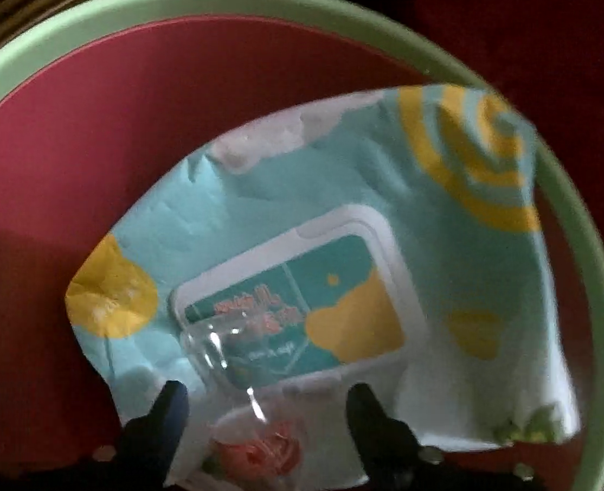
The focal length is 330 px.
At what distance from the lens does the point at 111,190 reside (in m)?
0.124

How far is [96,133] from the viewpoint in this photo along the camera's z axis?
96 mm

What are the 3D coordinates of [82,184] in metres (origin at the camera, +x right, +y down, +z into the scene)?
(-0.084, -0.028, 0.108)

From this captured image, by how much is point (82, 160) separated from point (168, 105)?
38mm

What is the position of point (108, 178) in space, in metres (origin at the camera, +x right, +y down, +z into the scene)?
(-0.077, -0.030, 0.118)

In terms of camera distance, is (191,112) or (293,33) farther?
(191,112)

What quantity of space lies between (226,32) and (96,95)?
0.147ft

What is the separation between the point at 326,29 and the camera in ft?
0.303

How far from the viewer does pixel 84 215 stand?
11.9 cm

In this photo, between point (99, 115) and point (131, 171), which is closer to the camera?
point (99, 115)

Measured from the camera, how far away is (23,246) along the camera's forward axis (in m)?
0.092

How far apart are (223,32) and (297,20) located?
0.077 feet

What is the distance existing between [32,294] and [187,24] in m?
0.117

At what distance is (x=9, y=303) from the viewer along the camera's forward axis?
8.9 cm

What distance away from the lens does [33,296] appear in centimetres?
10.3

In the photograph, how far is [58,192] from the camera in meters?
0.100

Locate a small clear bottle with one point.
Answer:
[263,453]

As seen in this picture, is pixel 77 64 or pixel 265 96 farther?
pixel 265 96
